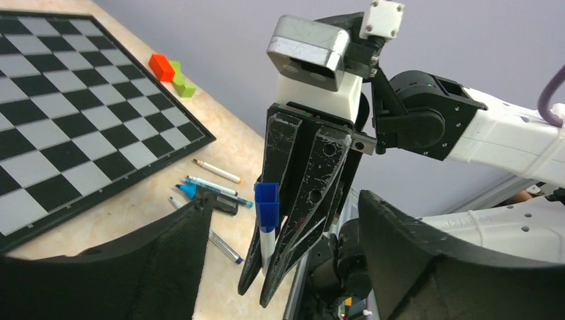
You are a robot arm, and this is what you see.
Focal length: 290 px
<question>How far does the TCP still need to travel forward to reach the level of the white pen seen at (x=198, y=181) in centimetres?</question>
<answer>17.7</answer>
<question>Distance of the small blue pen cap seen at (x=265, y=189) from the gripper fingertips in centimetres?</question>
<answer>1.9</answer>
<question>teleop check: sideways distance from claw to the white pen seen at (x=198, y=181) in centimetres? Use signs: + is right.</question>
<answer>-13.5</answer>
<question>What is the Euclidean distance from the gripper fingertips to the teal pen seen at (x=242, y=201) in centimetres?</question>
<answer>33.0</answer>
